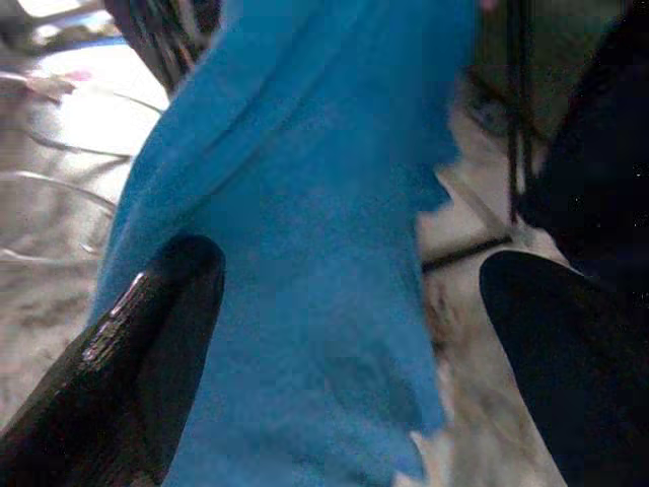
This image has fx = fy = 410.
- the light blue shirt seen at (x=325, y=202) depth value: 13.8 centimetres
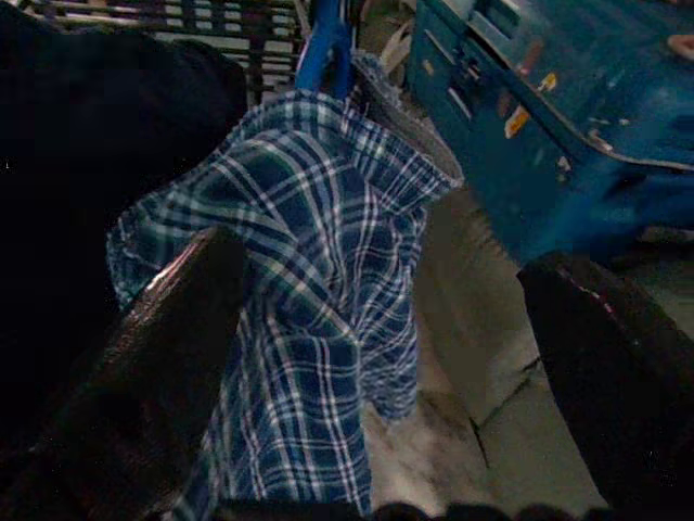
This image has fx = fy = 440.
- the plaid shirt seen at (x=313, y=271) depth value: 11.4 centimetres
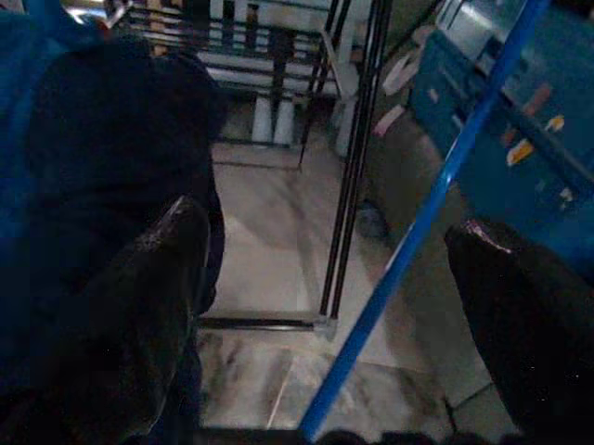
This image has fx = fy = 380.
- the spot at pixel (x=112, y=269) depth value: 7.1 centimetres
